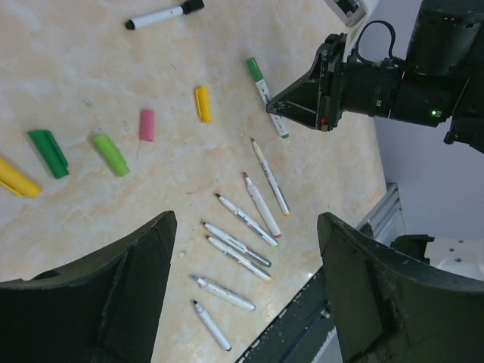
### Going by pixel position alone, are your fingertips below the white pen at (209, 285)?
no

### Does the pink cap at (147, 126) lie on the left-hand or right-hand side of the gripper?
left

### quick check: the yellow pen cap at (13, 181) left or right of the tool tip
left

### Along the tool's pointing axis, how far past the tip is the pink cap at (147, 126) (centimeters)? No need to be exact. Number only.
15

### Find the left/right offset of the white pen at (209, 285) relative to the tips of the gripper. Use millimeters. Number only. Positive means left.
43

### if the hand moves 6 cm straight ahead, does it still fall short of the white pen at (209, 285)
no

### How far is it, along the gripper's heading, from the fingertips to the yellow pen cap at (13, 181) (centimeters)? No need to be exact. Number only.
6

